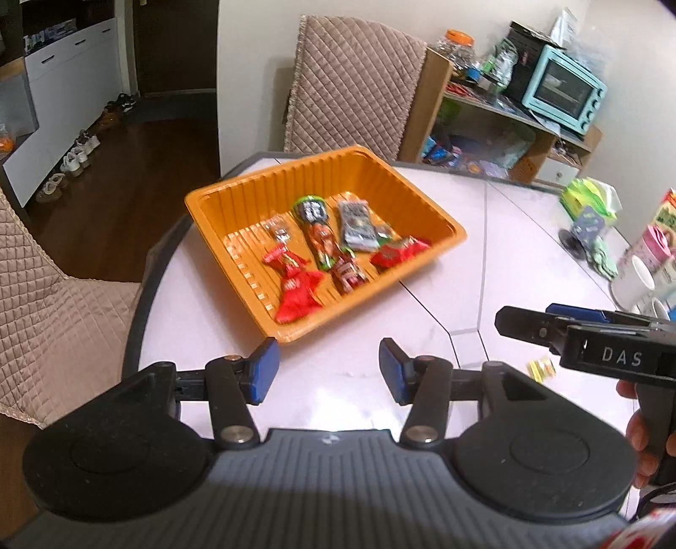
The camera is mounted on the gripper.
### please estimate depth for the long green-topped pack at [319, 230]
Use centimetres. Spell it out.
Thirty-eight centimetres

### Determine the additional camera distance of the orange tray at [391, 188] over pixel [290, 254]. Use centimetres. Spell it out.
Seven centimetres

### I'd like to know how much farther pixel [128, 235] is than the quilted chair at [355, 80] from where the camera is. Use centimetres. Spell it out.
Thirty-four centimetres

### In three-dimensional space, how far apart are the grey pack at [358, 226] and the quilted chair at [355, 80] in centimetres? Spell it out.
Seventy-nine centimetres

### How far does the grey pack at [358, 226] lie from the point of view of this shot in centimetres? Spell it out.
Forty centimetres

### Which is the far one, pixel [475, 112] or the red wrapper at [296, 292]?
Pixel [475, 112]

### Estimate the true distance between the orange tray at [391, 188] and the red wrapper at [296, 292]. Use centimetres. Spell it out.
Twenty-one centimetres

